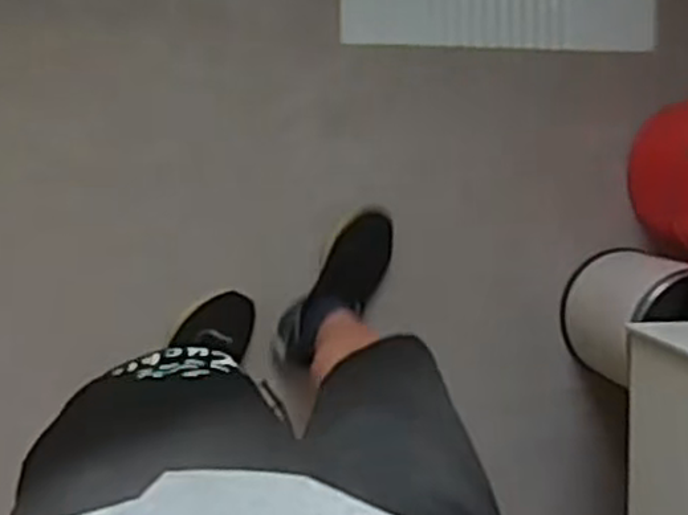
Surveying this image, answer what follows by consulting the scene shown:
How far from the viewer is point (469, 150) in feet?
5.081

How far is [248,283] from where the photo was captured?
4.791 feet

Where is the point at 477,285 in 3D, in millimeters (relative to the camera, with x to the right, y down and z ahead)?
(238, 46, 1583)

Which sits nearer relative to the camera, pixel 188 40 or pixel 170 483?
pixel 170 483

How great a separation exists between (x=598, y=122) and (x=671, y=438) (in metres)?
0.584

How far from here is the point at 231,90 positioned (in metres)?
1.457

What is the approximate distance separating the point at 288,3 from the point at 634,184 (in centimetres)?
67.0

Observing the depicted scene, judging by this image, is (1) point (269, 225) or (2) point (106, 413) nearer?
(2) point (106, 413)

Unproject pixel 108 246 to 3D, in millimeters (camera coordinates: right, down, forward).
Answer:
(-374, -20, 1430)

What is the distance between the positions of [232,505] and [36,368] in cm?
100.7

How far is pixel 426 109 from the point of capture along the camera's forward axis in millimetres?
1531

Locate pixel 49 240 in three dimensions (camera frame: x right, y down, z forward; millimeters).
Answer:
(-460, -30, 1413)

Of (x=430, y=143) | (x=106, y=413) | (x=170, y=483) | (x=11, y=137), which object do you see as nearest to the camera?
(x=170, y=483)

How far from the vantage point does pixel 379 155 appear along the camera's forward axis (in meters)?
1.529

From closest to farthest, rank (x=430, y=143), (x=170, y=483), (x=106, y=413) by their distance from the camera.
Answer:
1. (x=170, y=483)
2. (x=106, y=413)
3. (x=430, y=143)

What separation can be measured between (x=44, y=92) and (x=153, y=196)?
0.781 ft

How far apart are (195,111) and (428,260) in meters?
0.479

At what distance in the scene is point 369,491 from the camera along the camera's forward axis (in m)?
0.740

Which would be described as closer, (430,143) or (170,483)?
(170,483)

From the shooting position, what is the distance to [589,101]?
153.2 cm

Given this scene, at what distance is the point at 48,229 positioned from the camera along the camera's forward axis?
55.60 inches

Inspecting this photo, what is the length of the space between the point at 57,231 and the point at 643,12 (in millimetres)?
1054

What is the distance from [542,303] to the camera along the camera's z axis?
1.576 m
